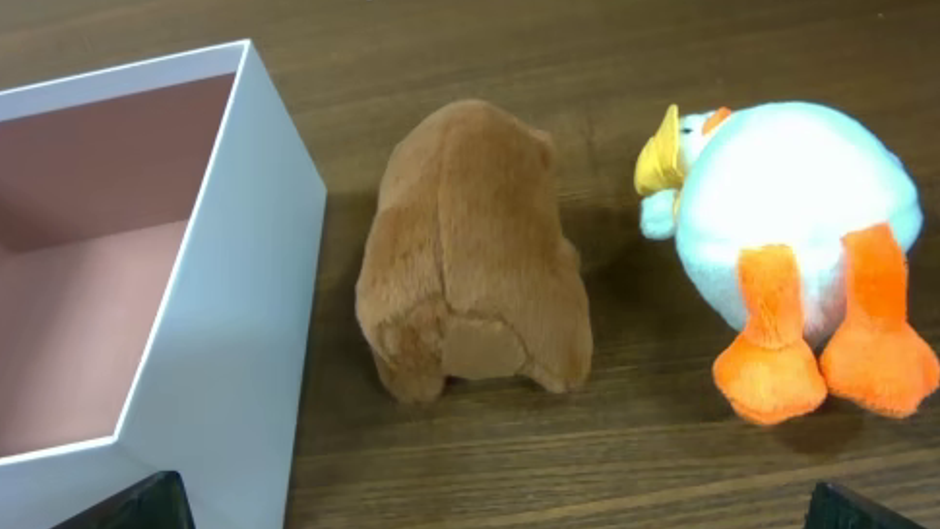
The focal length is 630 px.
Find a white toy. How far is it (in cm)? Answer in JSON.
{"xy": [778, 190], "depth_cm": 17.9}
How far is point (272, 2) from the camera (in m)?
0.504
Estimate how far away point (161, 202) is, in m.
0.329
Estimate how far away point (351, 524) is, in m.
0.221
